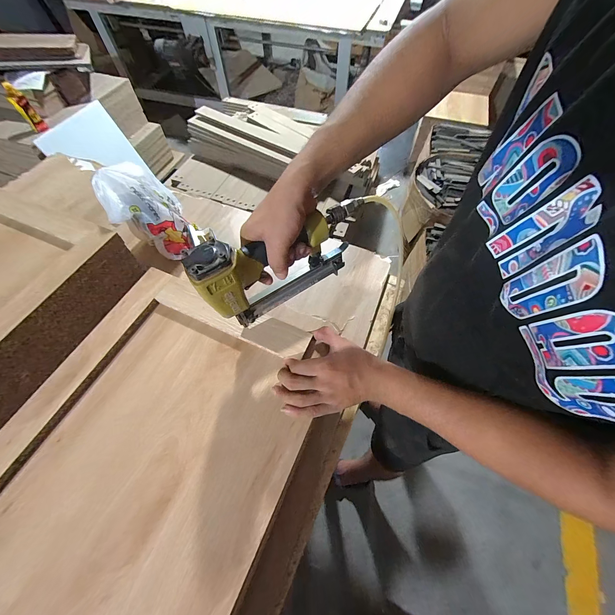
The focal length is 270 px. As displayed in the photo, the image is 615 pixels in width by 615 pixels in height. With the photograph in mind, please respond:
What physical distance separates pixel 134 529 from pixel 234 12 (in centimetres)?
250.2

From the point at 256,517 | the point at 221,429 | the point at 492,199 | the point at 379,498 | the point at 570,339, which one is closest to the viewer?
the point at 570,339

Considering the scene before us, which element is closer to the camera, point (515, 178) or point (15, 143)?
point (515, 178)

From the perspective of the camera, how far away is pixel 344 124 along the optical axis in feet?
1.07

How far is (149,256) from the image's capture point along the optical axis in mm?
722

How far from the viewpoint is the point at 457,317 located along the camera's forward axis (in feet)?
1.14

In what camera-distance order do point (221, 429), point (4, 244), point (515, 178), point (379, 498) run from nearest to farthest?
point (515, 178)
point (221, 429)
point (4, 244)
point (379, 498)

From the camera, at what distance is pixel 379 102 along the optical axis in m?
0.32

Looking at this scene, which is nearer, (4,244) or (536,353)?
(536,353)

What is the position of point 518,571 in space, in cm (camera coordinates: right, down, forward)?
(83.4, 104.4, 107.8)

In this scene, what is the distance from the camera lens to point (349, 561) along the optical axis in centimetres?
108.7

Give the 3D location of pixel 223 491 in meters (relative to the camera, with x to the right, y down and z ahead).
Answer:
(-0.114, 0.250, 0.371)

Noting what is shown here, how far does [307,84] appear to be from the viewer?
6.954 feet

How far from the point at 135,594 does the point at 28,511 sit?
0.589 feet

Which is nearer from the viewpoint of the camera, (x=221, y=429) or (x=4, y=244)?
(x=221, y=429)

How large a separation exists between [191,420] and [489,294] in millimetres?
430

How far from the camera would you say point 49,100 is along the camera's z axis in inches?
53.21

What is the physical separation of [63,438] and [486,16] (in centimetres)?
70.8

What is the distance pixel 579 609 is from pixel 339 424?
134.2 centimetres

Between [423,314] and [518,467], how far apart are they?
7.91 inches

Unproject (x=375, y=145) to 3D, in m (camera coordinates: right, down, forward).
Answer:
(0.091, -0.216, 0.363)

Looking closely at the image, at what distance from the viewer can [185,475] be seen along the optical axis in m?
0.38

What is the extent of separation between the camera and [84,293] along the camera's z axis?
0.55 metres
